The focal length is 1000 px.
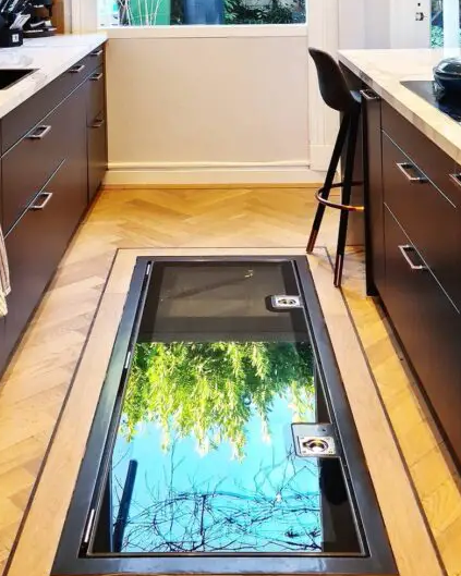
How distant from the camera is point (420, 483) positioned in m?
2.44

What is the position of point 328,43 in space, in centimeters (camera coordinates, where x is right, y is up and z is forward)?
(56, 140, 569)

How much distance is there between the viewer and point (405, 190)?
9.50 feet

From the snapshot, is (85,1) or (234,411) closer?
(234,411)

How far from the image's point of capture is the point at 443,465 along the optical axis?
8.31ft

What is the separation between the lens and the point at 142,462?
2567 mm

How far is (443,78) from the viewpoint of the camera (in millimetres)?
2671

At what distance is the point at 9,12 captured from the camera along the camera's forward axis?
4762mm

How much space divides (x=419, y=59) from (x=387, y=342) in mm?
1192

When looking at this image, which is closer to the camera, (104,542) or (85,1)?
(104,542)

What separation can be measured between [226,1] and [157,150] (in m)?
0.95

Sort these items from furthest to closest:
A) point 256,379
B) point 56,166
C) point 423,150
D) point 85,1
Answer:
point 85,1 → point 56,166 → point 256,379 → point 423,150

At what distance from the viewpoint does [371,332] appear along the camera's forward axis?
348cm

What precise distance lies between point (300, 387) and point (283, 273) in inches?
48.1

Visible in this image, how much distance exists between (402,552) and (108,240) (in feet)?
9.31

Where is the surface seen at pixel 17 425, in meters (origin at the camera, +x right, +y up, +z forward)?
(-0.59, -0.38, 2.77)

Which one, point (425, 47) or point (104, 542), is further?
point (425, 47)

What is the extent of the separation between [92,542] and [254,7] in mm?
4217

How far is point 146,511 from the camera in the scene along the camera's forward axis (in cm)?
232

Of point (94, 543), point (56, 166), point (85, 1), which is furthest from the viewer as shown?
point (85, 1)

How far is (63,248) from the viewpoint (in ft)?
13.9

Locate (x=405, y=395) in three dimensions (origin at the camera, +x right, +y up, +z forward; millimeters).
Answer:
(511, -314, 2960)

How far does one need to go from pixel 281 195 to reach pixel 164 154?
0.77 metres
